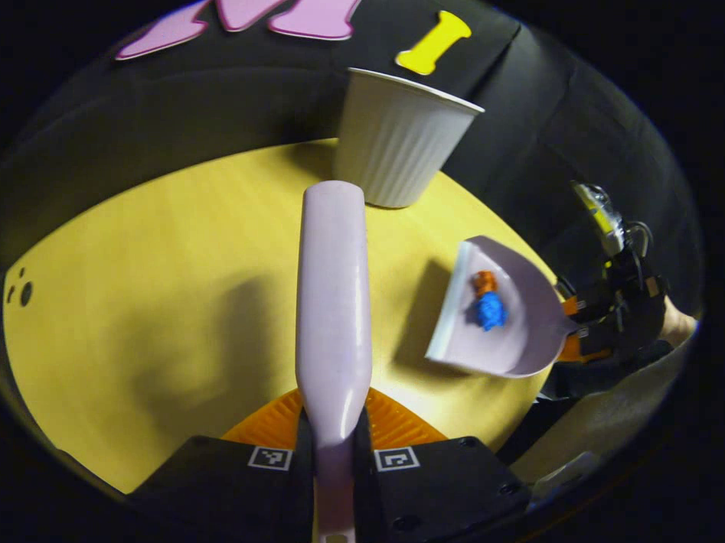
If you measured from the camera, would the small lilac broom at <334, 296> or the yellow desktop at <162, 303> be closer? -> The small lilac broom
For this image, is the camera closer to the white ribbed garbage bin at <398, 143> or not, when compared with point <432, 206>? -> Yep
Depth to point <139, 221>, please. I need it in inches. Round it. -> 10 in
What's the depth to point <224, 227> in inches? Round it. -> 11 in
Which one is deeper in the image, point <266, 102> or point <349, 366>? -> Point <266, 102>
